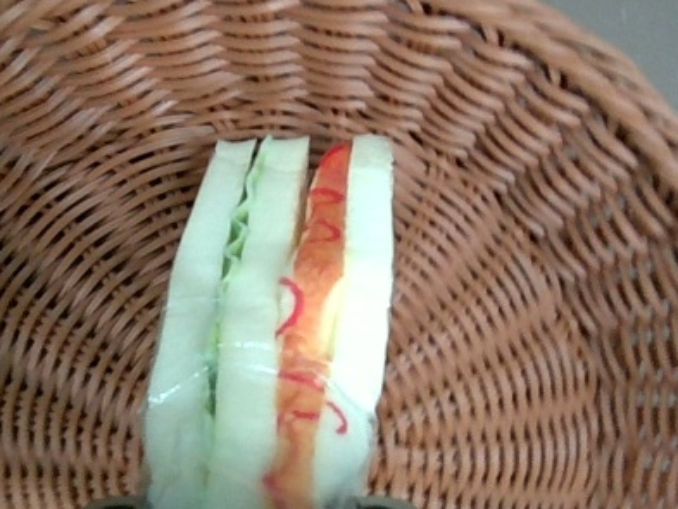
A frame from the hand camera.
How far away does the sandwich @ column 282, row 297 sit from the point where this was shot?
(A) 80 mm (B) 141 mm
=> B
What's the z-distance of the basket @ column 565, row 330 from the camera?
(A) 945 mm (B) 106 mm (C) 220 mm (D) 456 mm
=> C
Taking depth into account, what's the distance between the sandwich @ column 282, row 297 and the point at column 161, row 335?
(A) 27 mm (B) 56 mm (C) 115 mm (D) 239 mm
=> A
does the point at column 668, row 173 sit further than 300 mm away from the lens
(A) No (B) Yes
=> A
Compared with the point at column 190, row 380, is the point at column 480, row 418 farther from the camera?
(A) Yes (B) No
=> A
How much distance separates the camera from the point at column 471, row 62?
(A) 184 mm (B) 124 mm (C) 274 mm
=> A
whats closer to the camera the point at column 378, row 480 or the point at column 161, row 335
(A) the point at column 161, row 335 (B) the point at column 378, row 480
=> A
